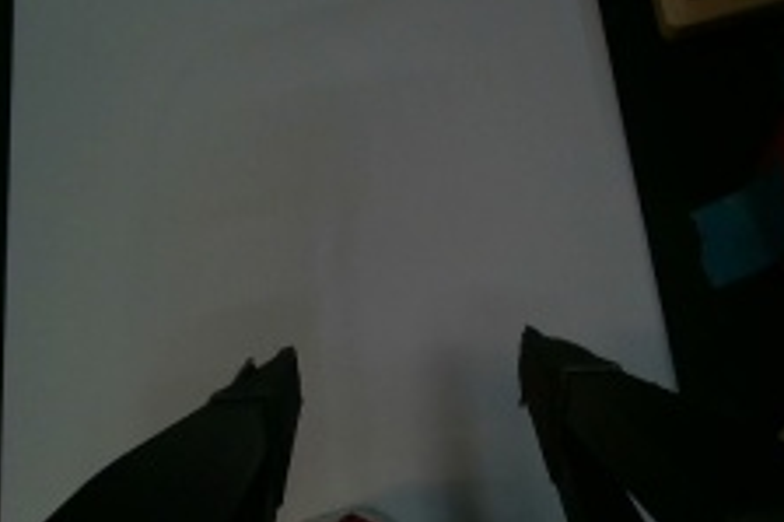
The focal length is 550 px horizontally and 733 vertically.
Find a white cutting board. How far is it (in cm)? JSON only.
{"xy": [355, 113], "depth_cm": 21.5}
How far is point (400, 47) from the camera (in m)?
0.217
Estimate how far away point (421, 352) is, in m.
0.193
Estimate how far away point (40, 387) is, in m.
0.218
